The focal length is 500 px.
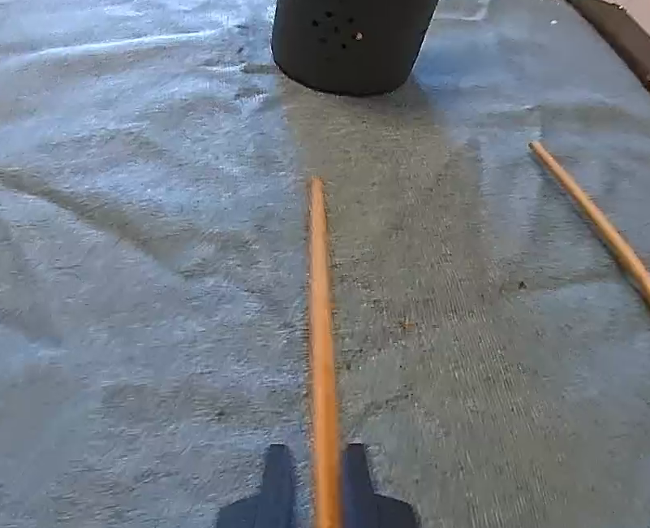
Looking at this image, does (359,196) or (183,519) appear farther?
(359,196)

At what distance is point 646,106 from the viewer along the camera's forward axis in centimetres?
31.1

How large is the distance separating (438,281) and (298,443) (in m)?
0.079

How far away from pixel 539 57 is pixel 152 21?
0.827 ft

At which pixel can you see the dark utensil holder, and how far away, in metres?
[363,10], 0.197 metres

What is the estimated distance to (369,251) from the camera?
0.182m

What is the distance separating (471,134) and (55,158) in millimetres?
192

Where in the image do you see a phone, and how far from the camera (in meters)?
(635,50), 0.358 meters

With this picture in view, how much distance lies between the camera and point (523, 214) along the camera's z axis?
0.208m

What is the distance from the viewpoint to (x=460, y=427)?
147 millimetres

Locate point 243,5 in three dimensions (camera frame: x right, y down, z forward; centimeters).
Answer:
(-5.0, -16.3, 28.0)

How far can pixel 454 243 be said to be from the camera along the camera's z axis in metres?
0.191

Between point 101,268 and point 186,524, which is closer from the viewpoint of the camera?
point 186,524

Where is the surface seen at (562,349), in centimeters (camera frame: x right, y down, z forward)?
(8.9, 3.0, 17.0)

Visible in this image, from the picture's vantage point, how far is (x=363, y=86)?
233mm

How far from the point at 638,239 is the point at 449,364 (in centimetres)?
13.8

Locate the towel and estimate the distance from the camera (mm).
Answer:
[39,278], 154 mm

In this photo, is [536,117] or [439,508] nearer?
[439,508]

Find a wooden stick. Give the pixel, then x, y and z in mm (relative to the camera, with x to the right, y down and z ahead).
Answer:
[323,375], at (0, 32, 142)

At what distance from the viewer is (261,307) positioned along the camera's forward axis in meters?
0.161

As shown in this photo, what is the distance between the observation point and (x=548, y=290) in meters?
0.186
